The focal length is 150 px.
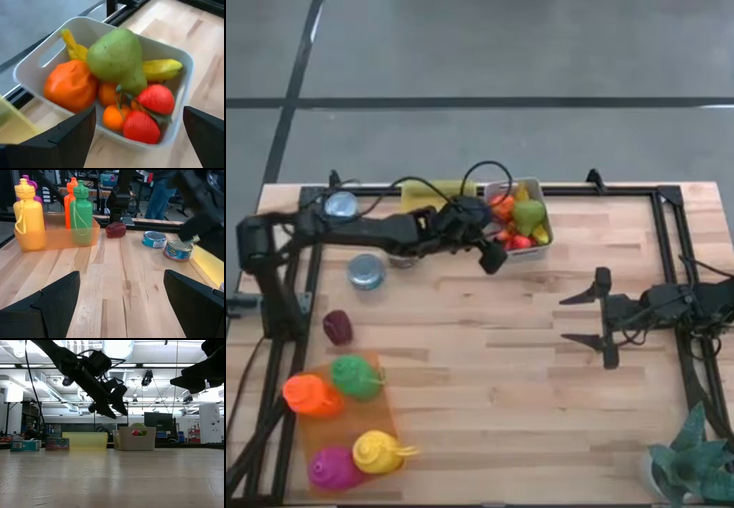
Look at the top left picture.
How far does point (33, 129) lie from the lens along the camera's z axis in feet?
0.711

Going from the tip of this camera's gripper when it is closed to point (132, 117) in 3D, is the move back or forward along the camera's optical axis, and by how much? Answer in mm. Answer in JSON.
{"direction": "forward", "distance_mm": 60}

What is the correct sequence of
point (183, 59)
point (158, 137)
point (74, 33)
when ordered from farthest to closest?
point (74, 33) > point (183, 59) > point (158, 137)

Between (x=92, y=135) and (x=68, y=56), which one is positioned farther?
(x=68, y=56)

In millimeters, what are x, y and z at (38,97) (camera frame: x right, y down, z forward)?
(-88, 16, 192)

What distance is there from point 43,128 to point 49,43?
0.405 feet

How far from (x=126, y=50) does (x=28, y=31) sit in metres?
1.852

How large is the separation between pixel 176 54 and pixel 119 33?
0.279 feet

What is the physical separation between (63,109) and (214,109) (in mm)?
234

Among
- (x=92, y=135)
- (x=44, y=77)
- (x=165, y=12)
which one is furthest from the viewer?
(x=165, y=12)

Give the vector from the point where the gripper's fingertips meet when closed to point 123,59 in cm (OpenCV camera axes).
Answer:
(-0.7, -4.8, 6.7)

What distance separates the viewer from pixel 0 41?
5.365ft

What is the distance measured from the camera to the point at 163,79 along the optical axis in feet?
0.685

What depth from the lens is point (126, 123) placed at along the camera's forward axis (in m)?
0.166

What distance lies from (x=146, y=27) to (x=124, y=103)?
230 millimetres

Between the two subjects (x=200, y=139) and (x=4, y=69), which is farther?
(x=4, y=69)

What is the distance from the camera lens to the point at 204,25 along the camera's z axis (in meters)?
0.353

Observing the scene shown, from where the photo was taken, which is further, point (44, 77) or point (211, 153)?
point (44, 77)

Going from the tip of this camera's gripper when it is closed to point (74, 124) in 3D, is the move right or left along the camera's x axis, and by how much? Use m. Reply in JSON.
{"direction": "left", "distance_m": 0.039}

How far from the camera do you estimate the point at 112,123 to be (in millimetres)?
181

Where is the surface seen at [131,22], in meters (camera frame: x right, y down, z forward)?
(0.048, -0.151, 0.366)

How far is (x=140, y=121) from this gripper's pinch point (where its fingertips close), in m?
0.059

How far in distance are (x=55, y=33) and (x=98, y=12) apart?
1.822 m

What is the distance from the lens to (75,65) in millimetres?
209

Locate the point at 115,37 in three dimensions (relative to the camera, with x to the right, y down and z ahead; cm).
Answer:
(0.4, -5.5, 18.0)

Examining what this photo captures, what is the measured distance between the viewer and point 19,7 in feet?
6.397

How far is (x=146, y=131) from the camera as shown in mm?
157
